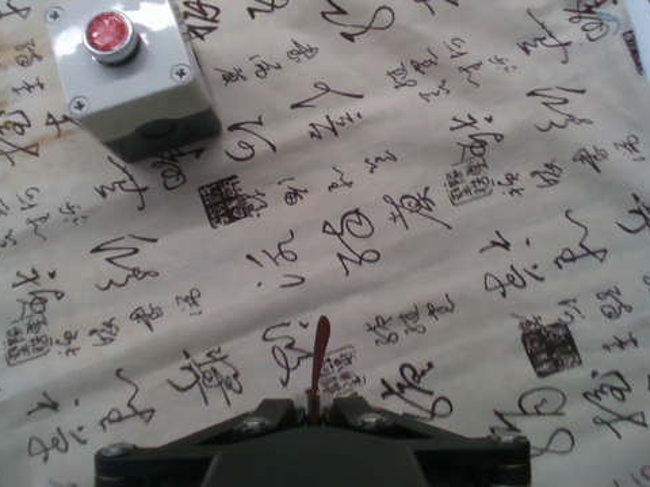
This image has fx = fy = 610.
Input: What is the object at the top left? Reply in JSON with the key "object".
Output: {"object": "grey box with a red push button"}
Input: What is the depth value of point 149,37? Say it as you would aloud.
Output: Three hundred fifty millimetres.
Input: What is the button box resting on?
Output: The button box is resting on the pale cloth with dark writing.
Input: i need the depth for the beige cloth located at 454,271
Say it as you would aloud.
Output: Four hundred two millimetres.
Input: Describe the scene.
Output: A gripper at the bottom of the view holds a thin, dark reddish-brown object upright. Beneath it is a pale cloth covered in dark East Asian-style calligraphy and square seal marks. A light grey box with a red push button sits towards the upper left.
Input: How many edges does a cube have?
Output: A cube has twelve edges.
